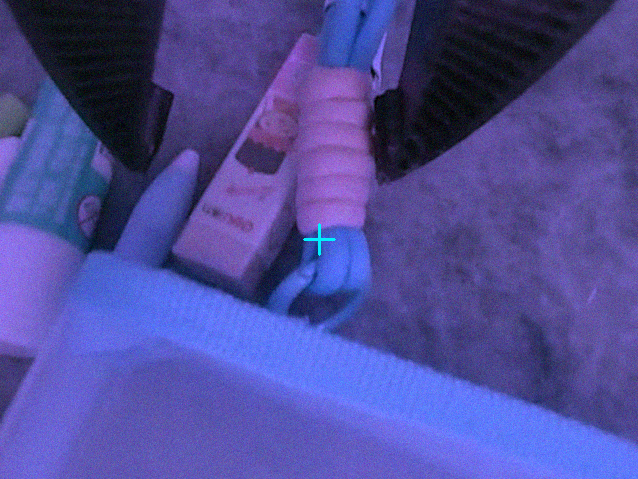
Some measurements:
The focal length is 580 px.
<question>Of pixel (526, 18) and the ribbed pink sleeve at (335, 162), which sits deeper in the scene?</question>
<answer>I think the ribbed pink sleeve at (335, 162).</answer>
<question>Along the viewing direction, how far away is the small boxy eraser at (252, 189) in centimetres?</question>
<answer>Roughly 13.1 cm from the viewpoint.</answer>
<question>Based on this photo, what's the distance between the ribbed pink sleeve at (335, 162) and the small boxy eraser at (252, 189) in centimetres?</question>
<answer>About 2.3 cm apart.</answer>
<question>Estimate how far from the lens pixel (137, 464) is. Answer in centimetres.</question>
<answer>Close to 12.7 cm.</answer>
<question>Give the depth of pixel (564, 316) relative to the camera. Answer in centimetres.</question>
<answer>Its depth is about 13.4 cm.</answer>
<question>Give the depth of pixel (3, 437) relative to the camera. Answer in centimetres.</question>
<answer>It's about 12.7 cm away.</answer>
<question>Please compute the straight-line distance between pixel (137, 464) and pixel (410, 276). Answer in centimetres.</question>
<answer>I'd say 7.5 cm.</answer>
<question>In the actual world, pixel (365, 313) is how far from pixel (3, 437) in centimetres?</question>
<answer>8.5 cm</answer>
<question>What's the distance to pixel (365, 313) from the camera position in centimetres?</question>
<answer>Somewhere near 13.5 cm.</answer>
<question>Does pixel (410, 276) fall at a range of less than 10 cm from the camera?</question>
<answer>no</answer>
